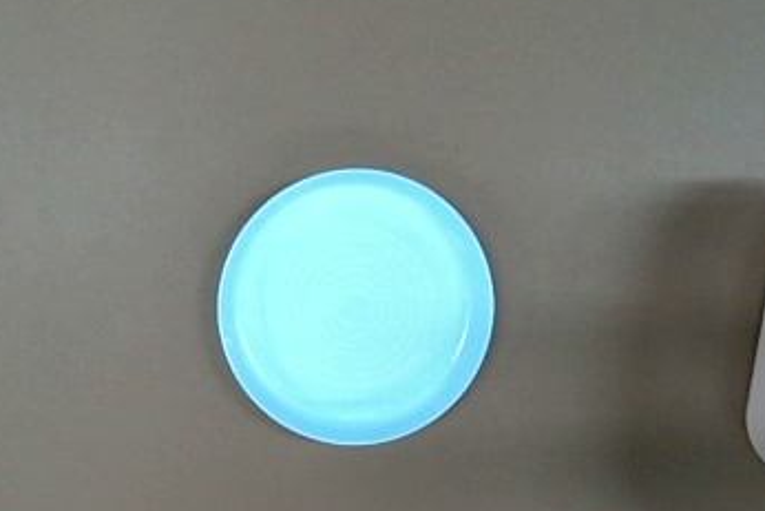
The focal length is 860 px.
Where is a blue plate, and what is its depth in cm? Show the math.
Pixel: (354, 288)
Edge pixels: (219, 306), (494, 306)
Size in the image = 494 - 219 = 275 px
Actual size ~ 18.6 cm
Depth = focal length * actual size / size in the image = 860 * 18.6 / 275 = 58.2 cm
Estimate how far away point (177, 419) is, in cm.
60.3
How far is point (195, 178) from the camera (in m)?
0.58
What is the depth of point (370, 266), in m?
0.59
